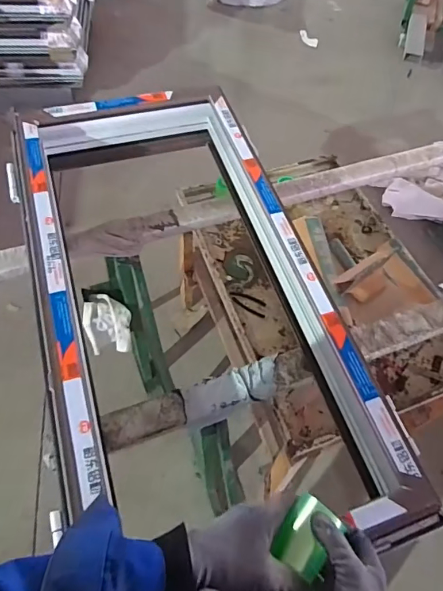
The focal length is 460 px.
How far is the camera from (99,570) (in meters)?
0.427

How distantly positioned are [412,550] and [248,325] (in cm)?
88.8

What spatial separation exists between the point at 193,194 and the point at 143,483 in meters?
0.896

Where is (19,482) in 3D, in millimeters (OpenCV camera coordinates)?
(-656, 609, 1551)

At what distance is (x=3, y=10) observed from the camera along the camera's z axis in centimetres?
205.0

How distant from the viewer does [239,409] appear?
5.069 ft

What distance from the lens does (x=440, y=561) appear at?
1.363m

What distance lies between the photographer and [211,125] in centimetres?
106.9

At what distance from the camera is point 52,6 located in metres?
2.069

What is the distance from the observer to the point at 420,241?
2.149m

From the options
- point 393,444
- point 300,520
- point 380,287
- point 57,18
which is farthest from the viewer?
point 57,18

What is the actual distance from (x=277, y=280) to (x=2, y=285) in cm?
126.5

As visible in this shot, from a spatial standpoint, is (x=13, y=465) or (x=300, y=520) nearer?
(x=300, y=520)

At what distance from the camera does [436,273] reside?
2141 mm

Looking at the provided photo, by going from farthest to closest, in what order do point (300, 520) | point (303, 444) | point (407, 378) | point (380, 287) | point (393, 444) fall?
point (380, 287), point (407, 378), point (303, 444), point (393, 444), point (300, 520)

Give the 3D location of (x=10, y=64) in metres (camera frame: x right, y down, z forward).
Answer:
(-1.039, -1.139, 2.263)

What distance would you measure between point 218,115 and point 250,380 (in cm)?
58.2

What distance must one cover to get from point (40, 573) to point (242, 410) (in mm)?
1152

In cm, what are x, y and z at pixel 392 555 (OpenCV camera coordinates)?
(51.6, 77.8, 138.8)

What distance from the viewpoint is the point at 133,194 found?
7.760 ft

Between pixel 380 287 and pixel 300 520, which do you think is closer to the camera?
pixel 300 520

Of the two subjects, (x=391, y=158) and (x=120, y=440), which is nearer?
(x=120, y=440)

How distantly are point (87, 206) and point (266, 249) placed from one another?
5.039ft
